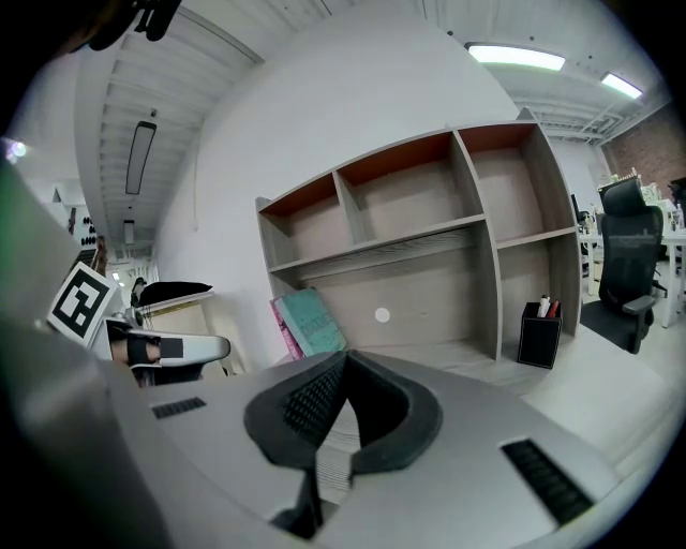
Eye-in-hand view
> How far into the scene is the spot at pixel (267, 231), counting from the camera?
52.4 centimeters
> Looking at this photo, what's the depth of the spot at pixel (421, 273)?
44.6 centimeters
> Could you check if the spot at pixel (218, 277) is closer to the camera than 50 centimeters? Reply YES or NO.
NO
